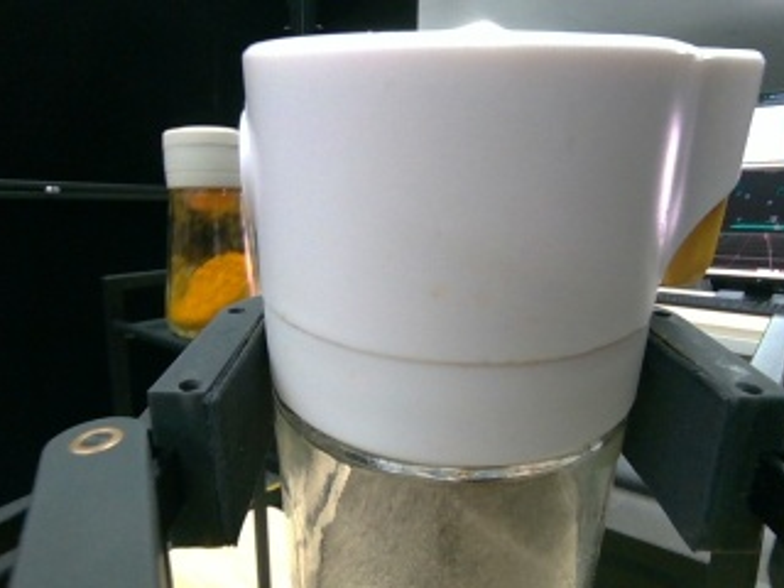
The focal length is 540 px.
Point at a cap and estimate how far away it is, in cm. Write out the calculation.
Location: (202, 162)
Edge pixels: (199, 125), (202, 184)
Apparent size = √((202 − 199)² + (184 − 125)²) = 59 px
Actual size ≈ 3.3 cm
Depth = focal length × actual size / apparent size = 540 × 3.3 / 59 = 30.2 cm
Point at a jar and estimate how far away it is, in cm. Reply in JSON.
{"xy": [209, 263], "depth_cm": 30.8}
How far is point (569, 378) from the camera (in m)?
0.067
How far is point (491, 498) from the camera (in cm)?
7.0
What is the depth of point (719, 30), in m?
4.199
